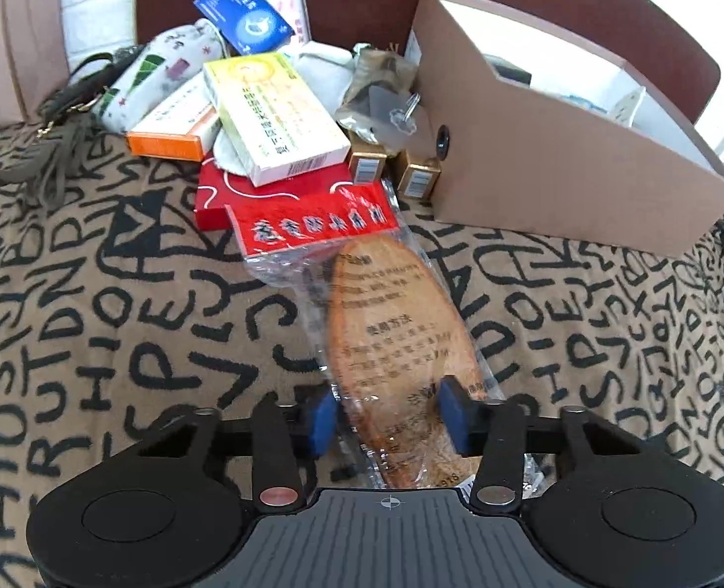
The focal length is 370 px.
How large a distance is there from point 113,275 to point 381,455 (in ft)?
0.60

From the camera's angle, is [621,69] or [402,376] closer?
[402,376]

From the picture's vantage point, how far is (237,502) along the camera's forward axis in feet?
0.19

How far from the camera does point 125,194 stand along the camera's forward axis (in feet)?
0.72

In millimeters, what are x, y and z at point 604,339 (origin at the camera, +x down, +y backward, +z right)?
(32, -218, 169)

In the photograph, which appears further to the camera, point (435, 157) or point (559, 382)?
point (435, 157)

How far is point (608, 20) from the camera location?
296 mm

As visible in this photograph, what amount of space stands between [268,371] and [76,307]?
0.13 meters

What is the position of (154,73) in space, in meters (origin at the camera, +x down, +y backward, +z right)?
(-0.186, -0.236, -0.179)

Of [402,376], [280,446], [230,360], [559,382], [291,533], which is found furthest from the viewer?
[559,382]

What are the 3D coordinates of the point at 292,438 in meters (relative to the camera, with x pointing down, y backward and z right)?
(0.034, -0.082, -0.017)

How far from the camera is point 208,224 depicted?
0.21 meters

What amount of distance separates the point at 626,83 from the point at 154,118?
53.9cm

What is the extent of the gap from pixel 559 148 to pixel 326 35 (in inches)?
12.10

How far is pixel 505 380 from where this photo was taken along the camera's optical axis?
0.624ft

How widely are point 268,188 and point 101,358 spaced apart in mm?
140

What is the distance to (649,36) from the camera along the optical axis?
296 mm

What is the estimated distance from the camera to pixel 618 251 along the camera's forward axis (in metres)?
0.28

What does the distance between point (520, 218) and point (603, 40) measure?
34.9 centimetres

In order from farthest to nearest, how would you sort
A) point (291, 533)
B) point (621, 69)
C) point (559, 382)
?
point (621, 69) > point (559, 382) > point (291, 533)

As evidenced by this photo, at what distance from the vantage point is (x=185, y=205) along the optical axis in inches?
8.69

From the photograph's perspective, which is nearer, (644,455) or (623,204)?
(644,455)

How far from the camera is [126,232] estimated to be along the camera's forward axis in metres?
0.20
